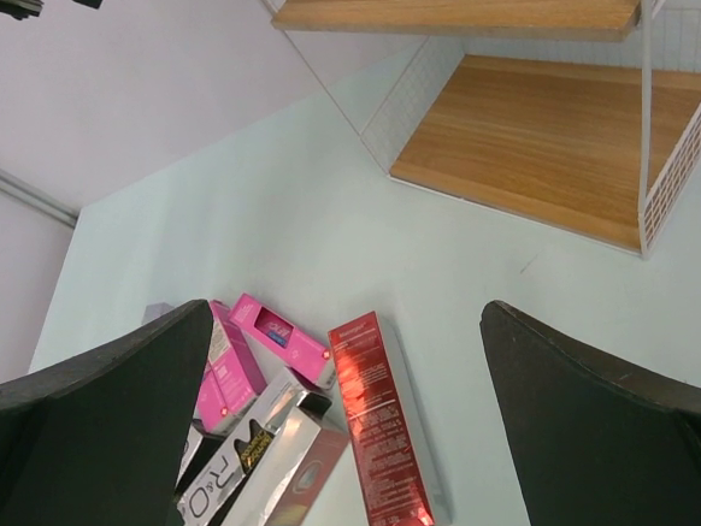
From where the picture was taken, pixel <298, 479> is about 0.426 m away.
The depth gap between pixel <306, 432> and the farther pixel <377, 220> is 0.141 m.
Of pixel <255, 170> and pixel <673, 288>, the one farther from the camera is pixel <255, 170>.
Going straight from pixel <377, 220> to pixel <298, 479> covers 0.295 m.
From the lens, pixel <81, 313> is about 0.818 m away.
